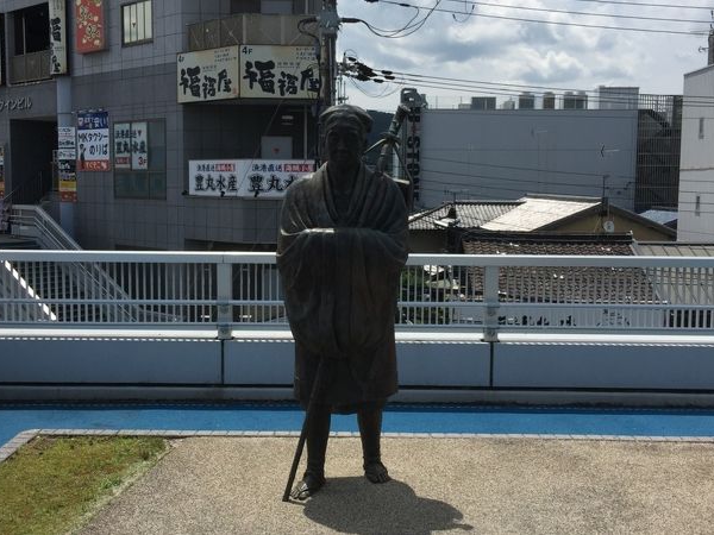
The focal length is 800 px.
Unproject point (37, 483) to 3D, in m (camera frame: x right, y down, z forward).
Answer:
(-2.09, 1.42, 5.23)

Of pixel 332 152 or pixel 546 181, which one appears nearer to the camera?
pixel 332 152

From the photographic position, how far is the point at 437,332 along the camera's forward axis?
24.9 feet

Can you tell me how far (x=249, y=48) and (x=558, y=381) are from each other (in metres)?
17.8

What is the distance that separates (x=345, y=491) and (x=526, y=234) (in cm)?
1211

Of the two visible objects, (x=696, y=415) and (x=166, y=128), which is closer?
(x=696, y=415)

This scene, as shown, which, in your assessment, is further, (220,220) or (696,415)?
(220,220)

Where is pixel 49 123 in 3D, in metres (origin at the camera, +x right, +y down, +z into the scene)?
(-13.29, -6.25, 34.44)

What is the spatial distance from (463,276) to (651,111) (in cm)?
4545

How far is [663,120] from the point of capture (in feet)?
160

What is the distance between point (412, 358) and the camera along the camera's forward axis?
291 inches

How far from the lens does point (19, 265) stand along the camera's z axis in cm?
778

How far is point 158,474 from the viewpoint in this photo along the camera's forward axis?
536 centimetres

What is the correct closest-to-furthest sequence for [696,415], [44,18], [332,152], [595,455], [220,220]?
[332,152] → [595,455] → [696,415] → [220,220] → [44,18]

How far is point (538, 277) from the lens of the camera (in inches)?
296

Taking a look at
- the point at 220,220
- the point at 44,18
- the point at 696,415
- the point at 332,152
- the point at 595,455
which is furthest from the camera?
the point at 44,18

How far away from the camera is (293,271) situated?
4.81 m

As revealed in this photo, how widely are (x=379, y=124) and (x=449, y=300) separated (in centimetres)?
2927

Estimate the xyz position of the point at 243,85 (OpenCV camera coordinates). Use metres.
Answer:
(-3.28, -5.27, 23.02)

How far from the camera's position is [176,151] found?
2572 centimetres

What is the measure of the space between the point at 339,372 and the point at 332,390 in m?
0.12

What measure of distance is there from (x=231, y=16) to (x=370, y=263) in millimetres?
20616

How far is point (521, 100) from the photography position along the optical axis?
168 ft
